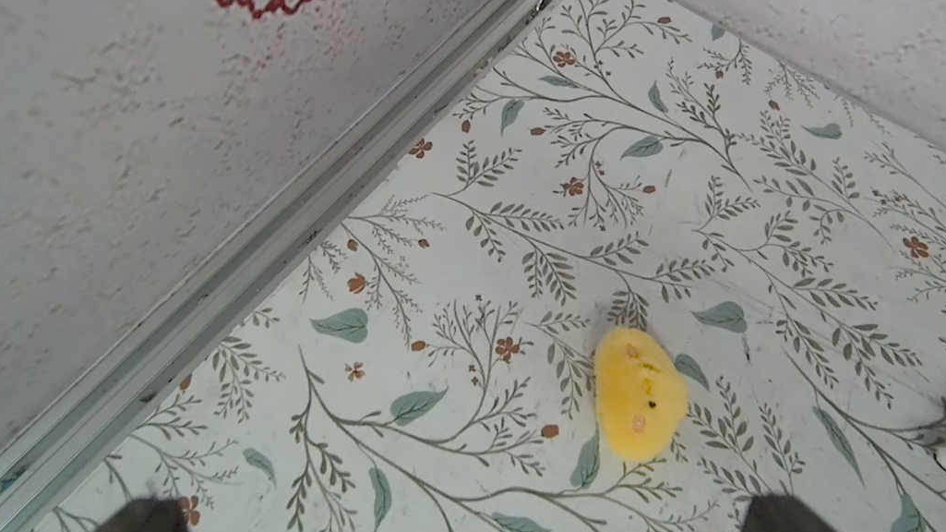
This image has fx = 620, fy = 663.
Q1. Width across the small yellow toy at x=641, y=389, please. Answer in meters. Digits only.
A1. 0.048

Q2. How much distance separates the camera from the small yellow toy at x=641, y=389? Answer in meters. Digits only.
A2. 0.318

